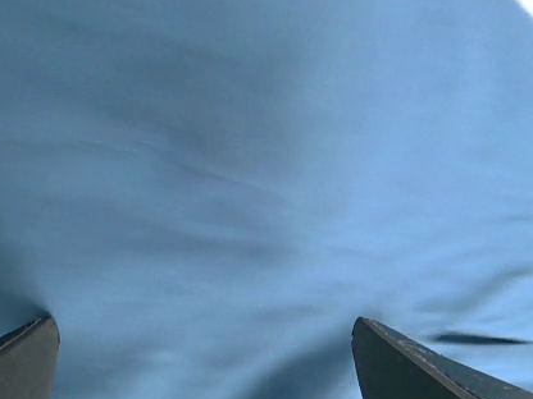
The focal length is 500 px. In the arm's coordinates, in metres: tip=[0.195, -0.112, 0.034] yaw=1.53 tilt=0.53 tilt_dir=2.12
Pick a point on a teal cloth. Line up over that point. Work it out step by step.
Teal cloth: pixel (179, 149)
Spot straight below the gripper: (182, 299)
Offset right in the picture ≈ 0.002 m
Offset up in the picture ≈ 0.050 m
Picture right, in the arm's axes = (cos(yaw), sin(yaw)) = (cos(1.53), sin(1.53)) = (0.041, 0.999)
Picture up, in the arm's axes = (-sin(yaw), cos(yaw)) = (-0.999, 0.041)
Move = offset right · picture right + offset up · picture up = 0.002 · (0.041, 0.999) + 0.050 · (-0.999, 0.041) = (-0.050, 0.004) m
Goal = tip + move = (0.195, -0.112) + (-0.050, 0.004) = (0.145, -0.108) m
Distance to move = √((-0.050)² + 0.004²) = 0.050 m
Lined up before moving (within 0.02 m)? 0.050 ≥ 0.02, so no
